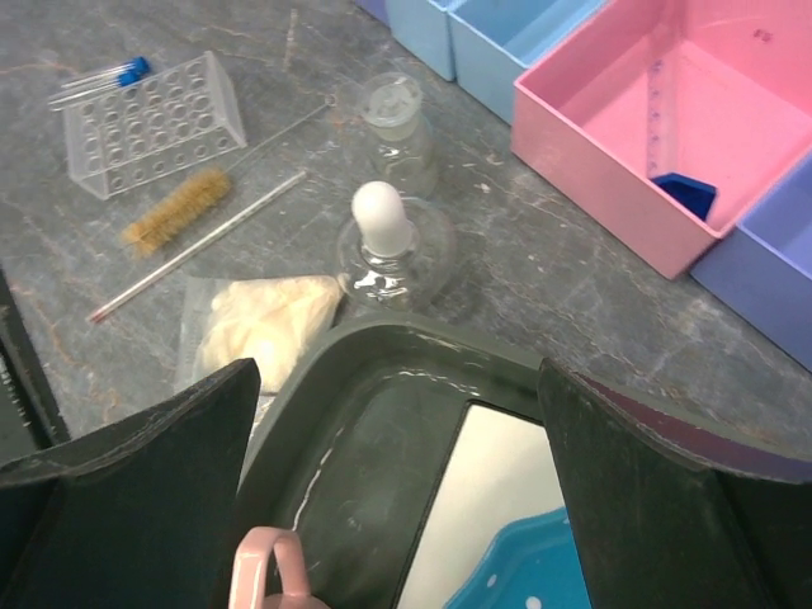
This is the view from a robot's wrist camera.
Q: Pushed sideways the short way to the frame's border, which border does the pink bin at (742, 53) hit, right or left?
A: Right
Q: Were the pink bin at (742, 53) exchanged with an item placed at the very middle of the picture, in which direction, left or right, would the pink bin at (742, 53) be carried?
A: Left
